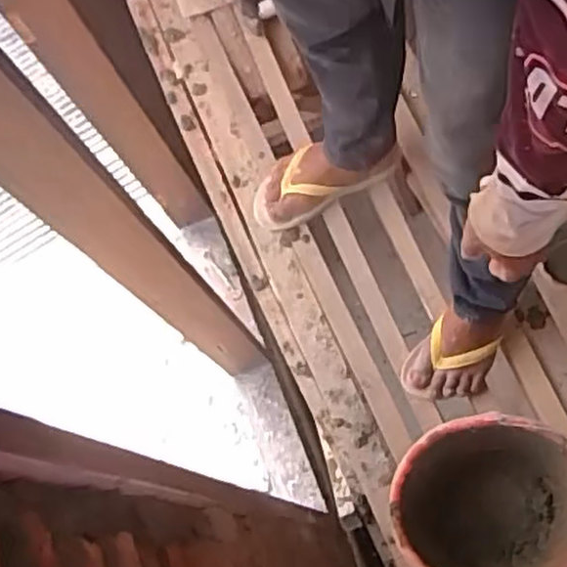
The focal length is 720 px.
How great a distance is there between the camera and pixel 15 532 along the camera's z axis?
22.61 inches

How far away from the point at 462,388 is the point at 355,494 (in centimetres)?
73.3

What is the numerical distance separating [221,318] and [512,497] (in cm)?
111.7

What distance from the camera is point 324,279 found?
1239mm

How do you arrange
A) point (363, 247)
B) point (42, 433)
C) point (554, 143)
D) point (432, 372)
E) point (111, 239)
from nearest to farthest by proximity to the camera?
point (554, 143) < point (42, 433) < point (432, 372) < point (363, 247) < point (111, 239)

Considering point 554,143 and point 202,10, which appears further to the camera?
point 202,10

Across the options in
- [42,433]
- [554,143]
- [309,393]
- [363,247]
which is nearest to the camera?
[554,143]

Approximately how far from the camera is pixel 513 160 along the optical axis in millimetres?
505

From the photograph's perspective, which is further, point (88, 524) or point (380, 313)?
point (380, 313)

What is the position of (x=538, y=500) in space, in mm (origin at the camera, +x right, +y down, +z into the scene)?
(358, 305, 950)

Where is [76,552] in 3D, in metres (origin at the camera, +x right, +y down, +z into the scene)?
(-0.175, 0.235, 0.646)

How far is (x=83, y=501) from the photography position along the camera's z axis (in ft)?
2.29

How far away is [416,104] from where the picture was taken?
1253 mm

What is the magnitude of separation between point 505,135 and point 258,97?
96.0 cm

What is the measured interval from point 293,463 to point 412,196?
4.635 feet

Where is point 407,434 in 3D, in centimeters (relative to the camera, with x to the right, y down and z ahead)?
(19.3, 23.5, 109.2)

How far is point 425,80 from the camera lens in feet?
2.26

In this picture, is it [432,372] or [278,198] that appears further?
[278,198]

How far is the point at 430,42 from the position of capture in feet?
2.15

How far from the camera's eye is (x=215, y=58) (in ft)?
4.81

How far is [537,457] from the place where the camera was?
95.9cm

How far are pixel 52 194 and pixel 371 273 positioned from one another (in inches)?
21.16

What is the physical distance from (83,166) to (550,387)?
2.829 feet
